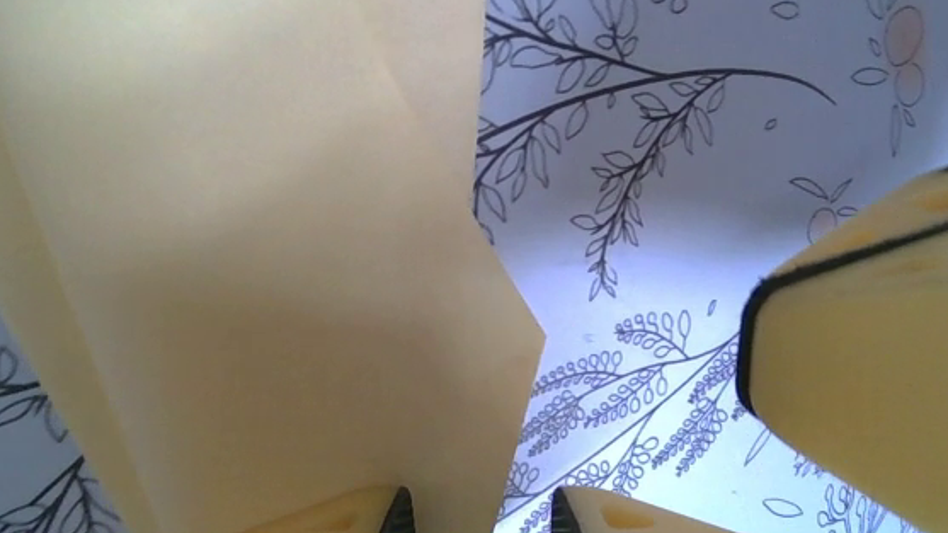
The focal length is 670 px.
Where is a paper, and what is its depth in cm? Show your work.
Position in the image: (305, 324)
Endpoints: (77, 318), (450, 169)
Size in pixels = √((450 − 77)² + (318 − 169)²) = 402 px
Physical size ≈ 4.6 cm
Depth = focal length × physical size / size in pixels = 670 × 4.6 / 402 = 7.7 cm
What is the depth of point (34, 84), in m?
0.063
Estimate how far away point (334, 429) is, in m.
0.084
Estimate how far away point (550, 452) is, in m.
0.106
